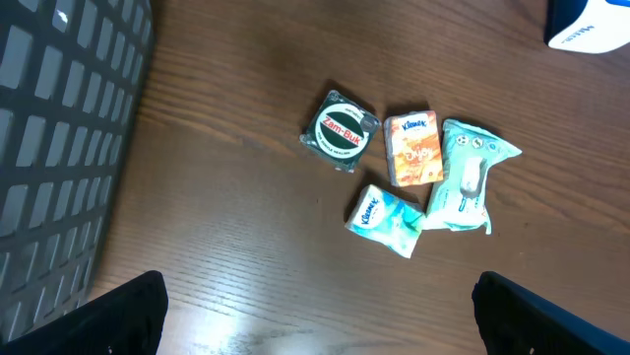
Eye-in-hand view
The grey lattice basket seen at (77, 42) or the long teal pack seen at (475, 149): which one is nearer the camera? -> the grey lattice basket
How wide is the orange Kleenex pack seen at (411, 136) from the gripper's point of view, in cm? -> 5.4 cm
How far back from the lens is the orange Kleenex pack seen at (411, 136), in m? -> 0.328 m
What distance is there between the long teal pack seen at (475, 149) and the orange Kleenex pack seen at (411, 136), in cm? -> 7.1 cm
